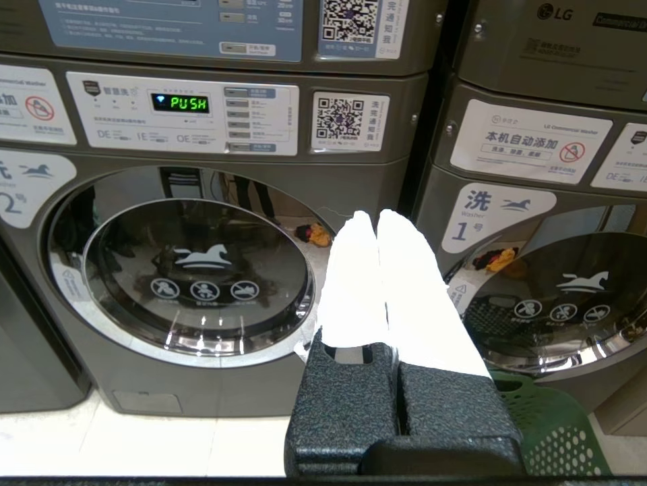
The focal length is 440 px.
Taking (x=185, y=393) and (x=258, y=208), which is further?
(x=185, y=393)

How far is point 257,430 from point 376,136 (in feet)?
3.01

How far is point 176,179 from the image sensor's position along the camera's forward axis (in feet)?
2.12

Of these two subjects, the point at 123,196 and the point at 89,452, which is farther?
the point at 89,452

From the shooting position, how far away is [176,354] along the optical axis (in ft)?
3.13

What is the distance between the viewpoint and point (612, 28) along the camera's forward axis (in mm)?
474

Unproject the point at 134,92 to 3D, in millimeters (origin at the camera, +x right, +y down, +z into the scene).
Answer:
(-232, -185, 544)

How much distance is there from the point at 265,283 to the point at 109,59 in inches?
17.88

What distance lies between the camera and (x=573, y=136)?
1.874 ft

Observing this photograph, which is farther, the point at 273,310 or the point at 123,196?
the point at 273,310

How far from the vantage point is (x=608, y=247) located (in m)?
0.73

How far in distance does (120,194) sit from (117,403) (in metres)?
0.73

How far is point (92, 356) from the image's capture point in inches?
39.12

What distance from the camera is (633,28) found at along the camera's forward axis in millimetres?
473

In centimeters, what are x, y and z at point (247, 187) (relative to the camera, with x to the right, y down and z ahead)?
(-11.4, -8.3, 66.4)

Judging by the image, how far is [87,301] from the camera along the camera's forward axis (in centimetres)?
83.8

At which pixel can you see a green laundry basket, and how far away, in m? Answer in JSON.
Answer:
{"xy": [546, 424], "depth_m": 1.073}

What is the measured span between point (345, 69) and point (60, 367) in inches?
39.65

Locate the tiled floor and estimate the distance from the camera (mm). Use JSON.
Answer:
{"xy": [109, 438], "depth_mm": 1159}
